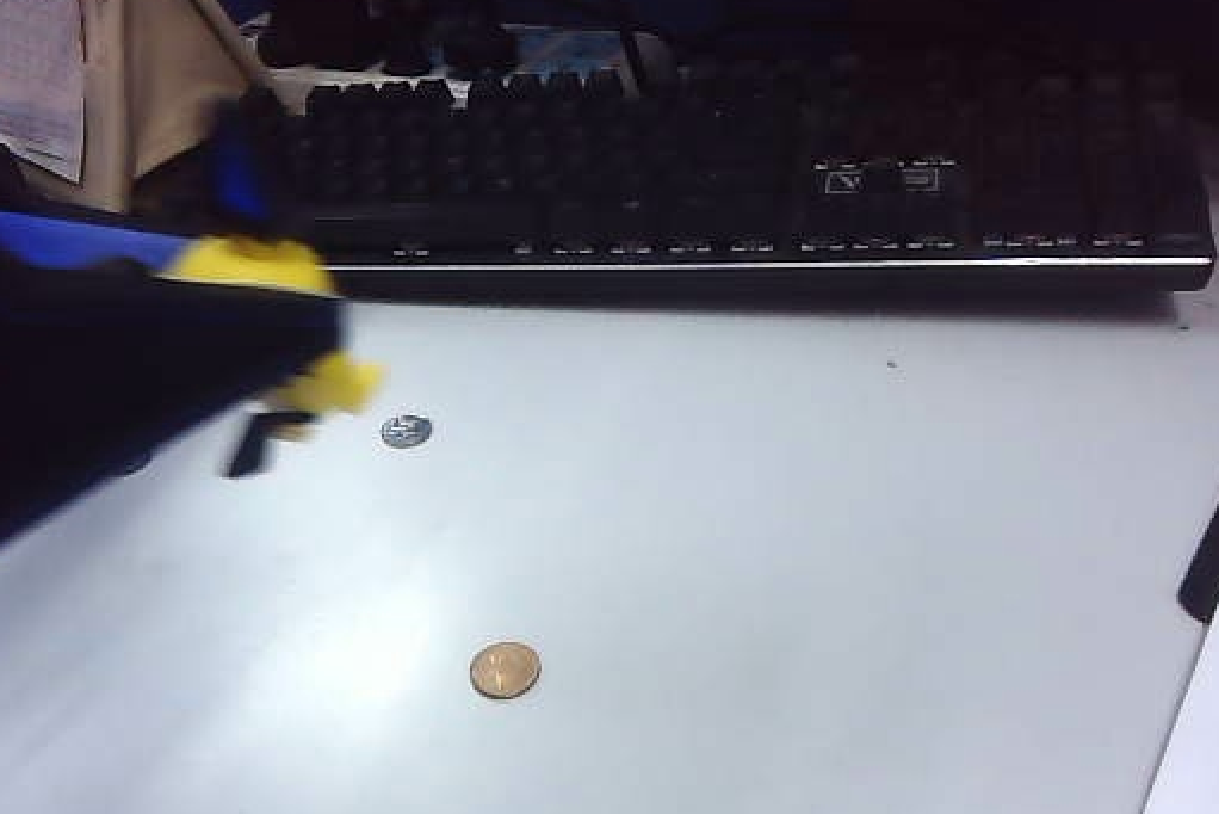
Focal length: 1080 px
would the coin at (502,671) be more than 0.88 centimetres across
Yes.
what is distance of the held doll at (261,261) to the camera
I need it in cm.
That's 21.7 centimetres.
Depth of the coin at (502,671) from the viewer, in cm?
Somewhere near 30.6 centimetres.
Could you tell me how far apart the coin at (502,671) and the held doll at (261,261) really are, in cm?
Just about 13.6 centimetres.
